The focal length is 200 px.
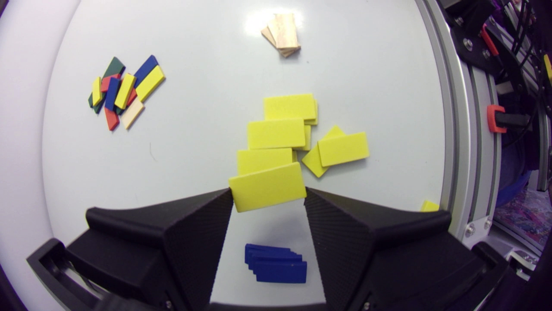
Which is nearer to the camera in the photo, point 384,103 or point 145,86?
point 384,103

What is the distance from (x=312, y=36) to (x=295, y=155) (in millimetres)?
115

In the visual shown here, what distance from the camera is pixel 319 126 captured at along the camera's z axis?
163 millimetres

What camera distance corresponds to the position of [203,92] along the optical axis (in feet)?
0.593

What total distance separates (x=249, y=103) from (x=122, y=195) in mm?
202

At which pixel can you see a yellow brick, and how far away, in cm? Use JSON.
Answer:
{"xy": [267, 186], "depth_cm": 13.6}

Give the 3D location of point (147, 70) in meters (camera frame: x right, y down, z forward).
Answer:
(-0.141, -0.084, 0.189)

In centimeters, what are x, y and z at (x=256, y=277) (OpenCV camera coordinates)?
(-0.9, 11.5, 13.7)

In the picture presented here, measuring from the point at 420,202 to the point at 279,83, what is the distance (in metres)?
0.181

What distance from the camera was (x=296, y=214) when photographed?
0.535ft

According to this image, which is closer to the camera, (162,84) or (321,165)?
(321,165)

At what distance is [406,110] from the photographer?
0.492 ft

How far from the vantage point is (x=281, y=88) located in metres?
0.169

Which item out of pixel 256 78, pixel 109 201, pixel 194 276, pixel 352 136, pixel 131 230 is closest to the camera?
pixel 131 230

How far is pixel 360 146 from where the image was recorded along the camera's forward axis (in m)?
0.146

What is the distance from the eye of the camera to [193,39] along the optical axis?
0.187 metres

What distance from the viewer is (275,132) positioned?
146mm

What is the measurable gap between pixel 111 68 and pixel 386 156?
356 millimetres
